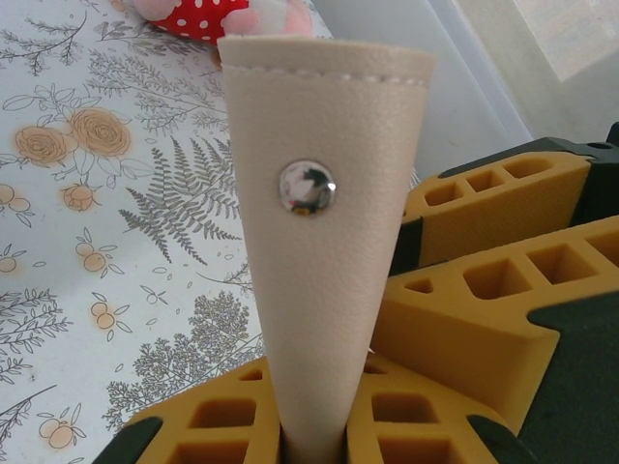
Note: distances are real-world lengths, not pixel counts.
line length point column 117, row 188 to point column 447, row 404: 257 mm.
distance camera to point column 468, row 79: 634 mm.
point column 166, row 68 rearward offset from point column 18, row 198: 121 mm.
